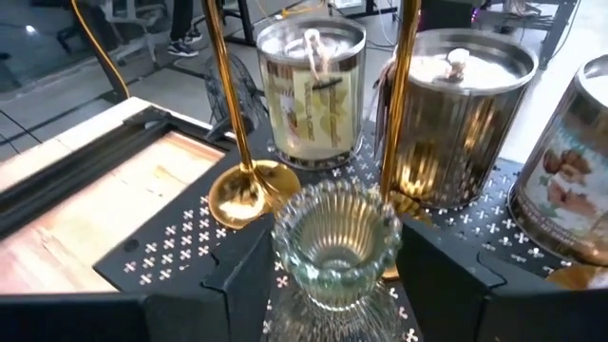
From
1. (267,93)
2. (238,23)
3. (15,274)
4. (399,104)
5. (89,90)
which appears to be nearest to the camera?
(399,104)

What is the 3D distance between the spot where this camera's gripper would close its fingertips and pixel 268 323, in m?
0.086

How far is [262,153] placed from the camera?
263mm

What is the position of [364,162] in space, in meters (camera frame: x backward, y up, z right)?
(-0.246, 0.008, 0.043)

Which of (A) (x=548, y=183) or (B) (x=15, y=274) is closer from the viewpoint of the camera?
(A) (x=548, y=183)

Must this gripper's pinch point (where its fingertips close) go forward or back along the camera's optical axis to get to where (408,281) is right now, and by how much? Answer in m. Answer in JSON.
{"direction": "back", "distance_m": 0.019}

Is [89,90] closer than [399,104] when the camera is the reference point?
No

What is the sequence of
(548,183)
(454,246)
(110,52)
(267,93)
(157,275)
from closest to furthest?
1. (454,246)
2. (548,183)
3. (157,275)
4. (267,93)
5. (110,52)

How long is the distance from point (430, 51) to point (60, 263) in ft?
1.469

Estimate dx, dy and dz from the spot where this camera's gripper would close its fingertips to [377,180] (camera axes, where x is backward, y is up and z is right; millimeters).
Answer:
(-123, 13, 40)

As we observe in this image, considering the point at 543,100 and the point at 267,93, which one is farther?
the point at 543,100

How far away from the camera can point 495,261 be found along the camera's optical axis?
2.70 inches

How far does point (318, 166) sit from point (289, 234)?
5.85 inches

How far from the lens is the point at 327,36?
0.210 metres

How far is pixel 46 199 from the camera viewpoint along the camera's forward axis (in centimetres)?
42.6

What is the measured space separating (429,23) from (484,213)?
2721mm

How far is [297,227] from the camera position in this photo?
0.318ft

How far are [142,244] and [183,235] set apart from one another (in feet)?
0.087

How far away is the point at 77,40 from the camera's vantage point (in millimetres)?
2999

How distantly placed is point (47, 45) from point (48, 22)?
0.203 m

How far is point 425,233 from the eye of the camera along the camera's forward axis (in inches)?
3.36

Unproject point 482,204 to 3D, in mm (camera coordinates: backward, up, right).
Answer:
(-209, -22, 117)

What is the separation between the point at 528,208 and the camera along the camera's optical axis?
182 mm

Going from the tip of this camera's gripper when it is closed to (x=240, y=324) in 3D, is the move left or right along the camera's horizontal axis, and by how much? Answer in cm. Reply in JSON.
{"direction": "left", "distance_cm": 2.6}

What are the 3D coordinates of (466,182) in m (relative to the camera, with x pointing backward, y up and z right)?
(-0.193, -0.007, 0.098)

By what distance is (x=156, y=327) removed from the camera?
0.036 meters

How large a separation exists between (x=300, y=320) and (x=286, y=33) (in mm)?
185
